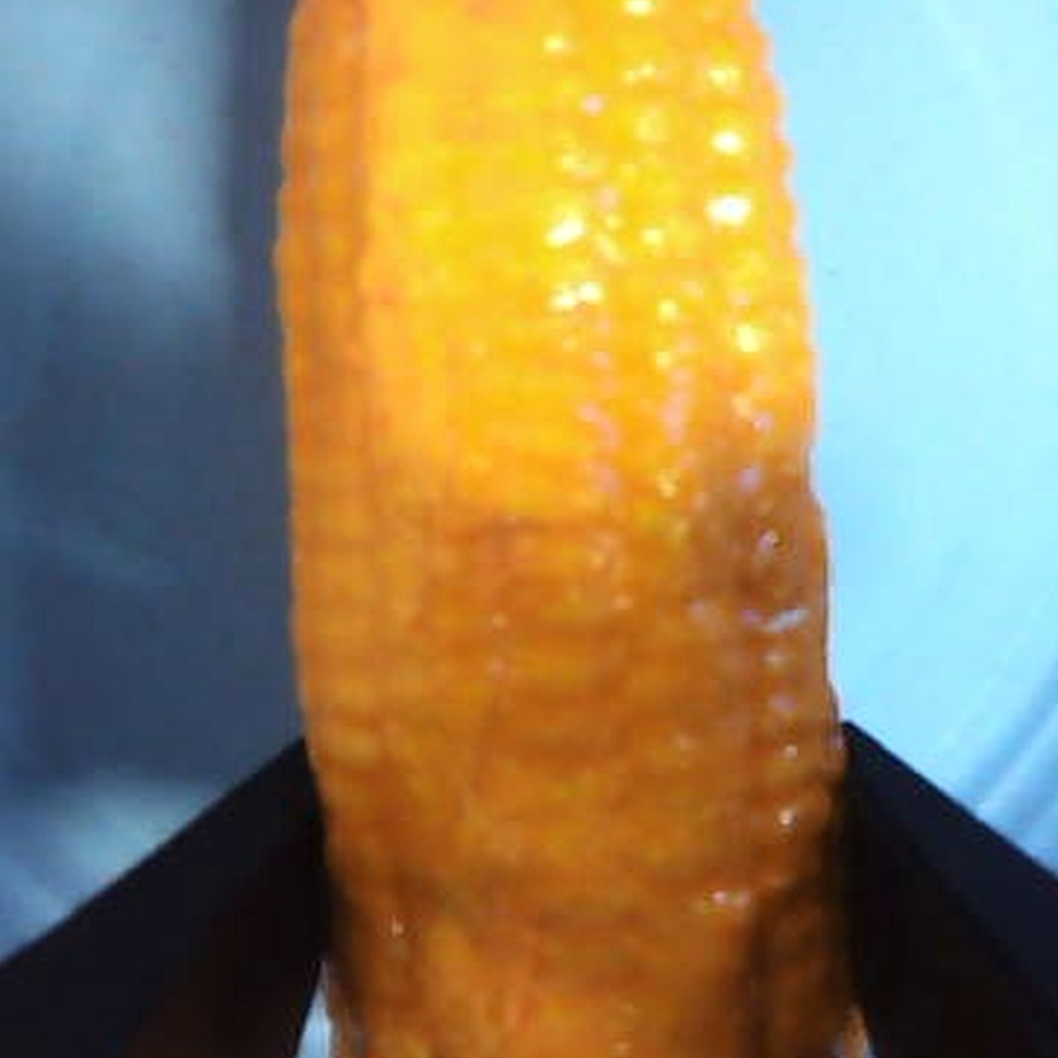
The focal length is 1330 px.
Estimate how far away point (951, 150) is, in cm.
17.2
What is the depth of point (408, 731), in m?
0.101
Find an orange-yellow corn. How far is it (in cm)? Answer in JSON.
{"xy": [572, 710], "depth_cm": 9.7}
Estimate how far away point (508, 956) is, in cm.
10.0
